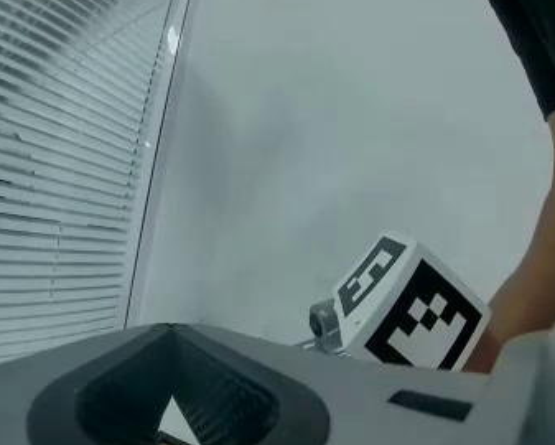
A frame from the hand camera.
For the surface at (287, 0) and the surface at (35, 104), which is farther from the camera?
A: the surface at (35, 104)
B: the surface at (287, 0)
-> B
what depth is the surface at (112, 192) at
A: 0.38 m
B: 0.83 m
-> A
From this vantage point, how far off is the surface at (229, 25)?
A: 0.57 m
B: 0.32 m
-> A
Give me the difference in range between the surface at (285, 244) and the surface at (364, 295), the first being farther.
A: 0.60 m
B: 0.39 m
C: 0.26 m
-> B
